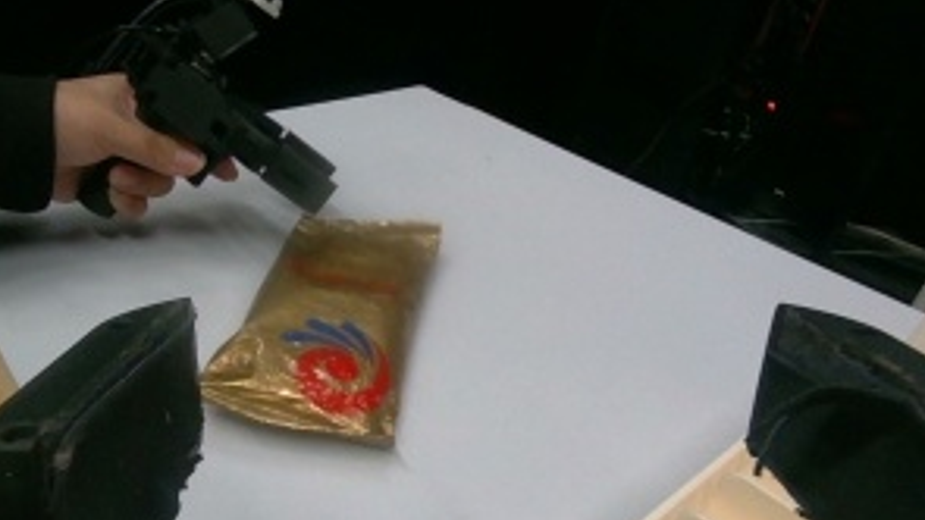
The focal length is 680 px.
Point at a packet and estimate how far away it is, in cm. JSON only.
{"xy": [330, 333], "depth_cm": 34.0}
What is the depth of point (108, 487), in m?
0.070
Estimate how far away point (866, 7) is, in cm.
166.5
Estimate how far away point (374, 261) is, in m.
0.403
